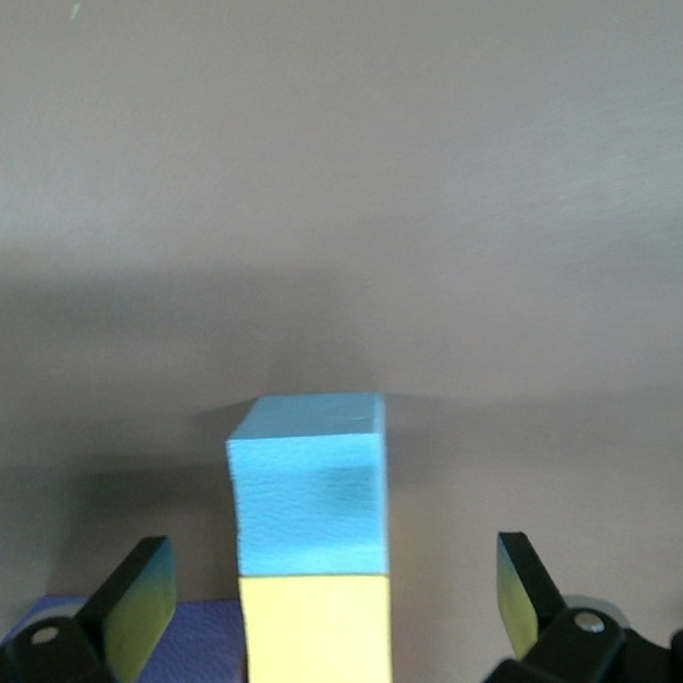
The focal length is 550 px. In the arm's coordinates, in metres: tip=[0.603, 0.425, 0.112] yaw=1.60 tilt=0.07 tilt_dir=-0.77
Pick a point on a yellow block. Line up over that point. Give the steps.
Yellow block: pixel (316, 629)
Going straight down, the gripper lands at: (349, 477)
Gap right in the picture ≈ -0.015 m
Gap up in the picture ≈ -0.068 m
Picture right, in the arm's axes = (cos(yaw), sin(yaw)) = (cos(1.60), sin(1.60)) = (-0.029, 1.000)
Picture up, in the arm's axes = (-sin(yaw), cos(yaw)) = (-1.000, -0.029)
Move = gap right × picture right + gap up × picture up = -0.015 × (-0.029, 1.000) + (-0.068) × (-1.000, -0.029) = (0.068, -0.013) m
New position = tip + move = (0.603, 0.425) + (0.068, -0.013) = (0.671, 0.412) m
Distance to move = √(0.068² + (-0.013)²) = 0.069 m
Already lined up (within 0.02 m)? 0.069 ≥ 0.02, so no
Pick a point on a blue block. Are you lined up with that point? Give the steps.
Blue block: pixel (306, 454)
Going straight down, the gripper lands at: (349, 477)
Gap right in the picture ≈ -0.017 m
Gap up in the picture ≈ 0.008 m
Picture right, in the arm's axes = (cos(yaw), sin(yaw)) = (cos(1.60), sin(1.60)) = (-0.029, 1.000)
Picture up, in the arm's axes = (-sin(yaw), cos(yaw)) = (-1.000, -0.029)
Move = gap right × picture right + gap up × picture up = -0.017 × (-0.029, 1.000) + 0.008 × (-1.000, -0.029) = (-0.008, -0.017) m
New position = tip + move = (0.603, 0.425) + (-0.008, -0.017) = (0.595, 0.408) m
Distance to move = √((-0.008)² + (-0.017)²) = 0.019 m
Lined up (within 0.02 m)? 0.019 < 0.02, so yes
